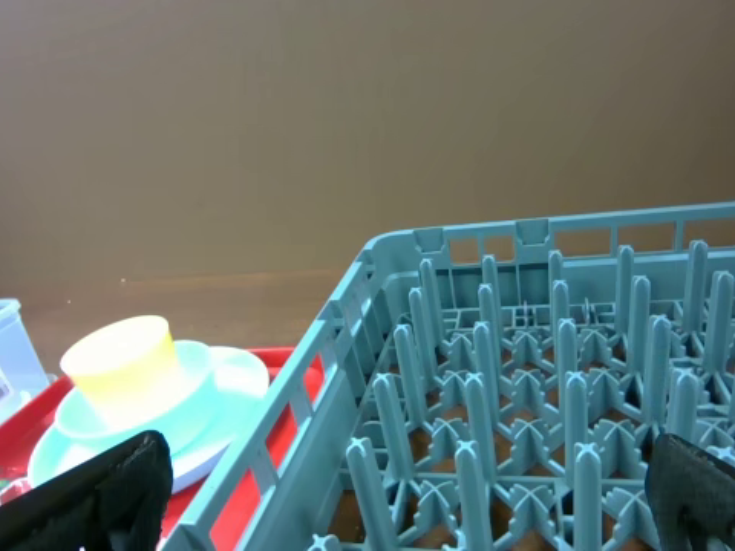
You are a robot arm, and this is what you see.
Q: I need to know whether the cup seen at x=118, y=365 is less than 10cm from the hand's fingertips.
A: no
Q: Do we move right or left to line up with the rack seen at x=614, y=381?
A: For alignment with the rack seen at x=614, y=381, the direction of travel is right.
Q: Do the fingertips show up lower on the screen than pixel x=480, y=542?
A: No.
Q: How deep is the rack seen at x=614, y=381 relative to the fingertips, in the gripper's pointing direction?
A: Looking down the gripper's axis, the fingertips are behind the rack seen at x=614, y=381 by 21.5cm.
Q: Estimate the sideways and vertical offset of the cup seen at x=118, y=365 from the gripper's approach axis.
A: The in-plane displacement from the gripper axis to the cup seen at x=118, y=365 amounts to 20.3cm left and 12.9cm down.
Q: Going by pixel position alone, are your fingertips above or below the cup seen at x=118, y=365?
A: In the 2D image, the fingertips are below the cup seen at x=118, y=365.
